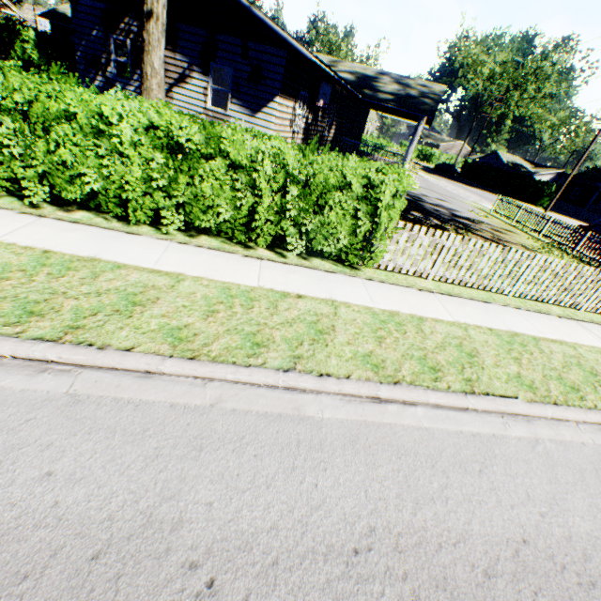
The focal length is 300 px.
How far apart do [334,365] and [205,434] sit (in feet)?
6.05

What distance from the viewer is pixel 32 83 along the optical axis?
498cm

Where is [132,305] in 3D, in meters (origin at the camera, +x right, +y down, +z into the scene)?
(-2.27, 0.07, 4.08)

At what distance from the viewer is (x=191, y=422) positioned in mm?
3021

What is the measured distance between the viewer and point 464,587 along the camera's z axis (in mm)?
2416

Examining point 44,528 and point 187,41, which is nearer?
point 44,528

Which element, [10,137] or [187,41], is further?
[187,41]

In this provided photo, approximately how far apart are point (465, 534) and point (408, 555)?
2.16ft

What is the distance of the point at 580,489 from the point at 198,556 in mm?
4238

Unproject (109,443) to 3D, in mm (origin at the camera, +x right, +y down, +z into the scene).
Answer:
(-1694, 1270, 2664)

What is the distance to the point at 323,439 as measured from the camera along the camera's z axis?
3.22 metres

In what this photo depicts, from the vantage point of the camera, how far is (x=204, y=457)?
276 centimetres

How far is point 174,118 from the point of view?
18.8 feet

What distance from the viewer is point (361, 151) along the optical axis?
2933cm

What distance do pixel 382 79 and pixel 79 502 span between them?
86.2 ft

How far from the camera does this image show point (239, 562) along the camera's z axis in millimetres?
2203

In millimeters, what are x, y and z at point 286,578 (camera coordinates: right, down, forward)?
(-99, 2032, 2193)

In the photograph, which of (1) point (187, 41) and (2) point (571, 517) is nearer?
(2) point (571, 517)

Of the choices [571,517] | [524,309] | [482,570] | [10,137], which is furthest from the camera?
[524,309]

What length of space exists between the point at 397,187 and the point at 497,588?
6108 mm

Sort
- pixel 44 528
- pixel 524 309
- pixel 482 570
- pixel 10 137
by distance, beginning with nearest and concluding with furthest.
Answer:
pixel 44 528 → pixel 482 570 → pixel 10 137 → pixel 524 309

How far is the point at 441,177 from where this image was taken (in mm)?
43219

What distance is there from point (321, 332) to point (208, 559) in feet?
9.76
